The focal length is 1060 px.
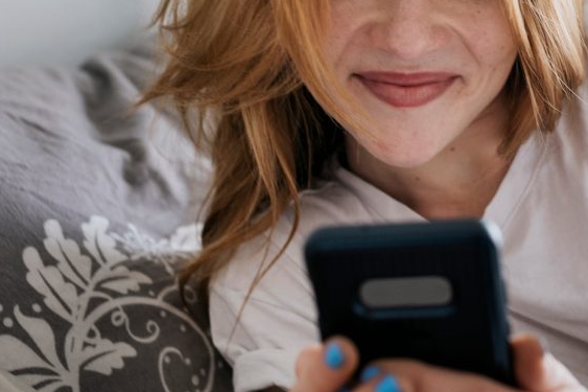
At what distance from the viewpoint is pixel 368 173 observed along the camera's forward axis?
43.9 inches

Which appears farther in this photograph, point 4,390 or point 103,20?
point 103,20

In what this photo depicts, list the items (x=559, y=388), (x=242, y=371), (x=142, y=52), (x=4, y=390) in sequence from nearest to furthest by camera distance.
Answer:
(x=559, y=388)
(x=4, y=390)
(x=242, y=371)
(x=142, y=52)

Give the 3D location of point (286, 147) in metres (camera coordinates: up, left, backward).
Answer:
(0.05, 0.01, -1.08)

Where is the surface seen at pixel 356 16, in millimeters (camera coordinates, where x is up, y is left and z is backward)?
(156, -54, -911)

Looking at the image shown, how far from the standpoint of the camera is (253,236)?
1.04m

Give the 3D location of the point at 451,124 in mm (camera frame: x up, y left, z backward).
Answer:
(63, -140, -935)

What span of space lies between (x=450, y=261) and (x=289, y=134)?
0.57 m

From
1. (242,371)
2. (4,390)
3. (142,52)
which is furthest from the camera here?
(142,52)

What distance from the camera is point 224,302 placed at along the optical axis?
102cm

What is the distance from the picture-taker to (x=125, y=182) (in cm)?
114

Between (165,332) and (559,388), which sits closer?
(559,388)

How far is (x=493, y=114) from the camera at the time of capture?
1.05m

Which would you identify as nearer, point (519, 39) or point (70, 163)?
point (519, 39)

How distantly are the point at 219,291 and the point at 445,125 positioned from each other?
0.27m

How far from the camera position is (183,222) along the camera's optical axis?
120cm

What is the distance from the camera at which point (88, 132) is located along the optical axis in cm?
118

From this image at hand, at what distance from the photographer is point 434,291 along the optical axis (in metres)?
0.55

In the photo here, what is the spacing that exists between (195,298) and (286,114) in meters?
0.21

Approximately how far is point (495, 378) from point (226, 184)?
0.56m

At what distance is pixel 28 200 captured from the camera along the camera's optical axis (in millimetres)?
978

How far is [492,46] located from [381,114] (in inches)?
4.5

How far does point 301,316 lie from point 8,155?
0.31 metres
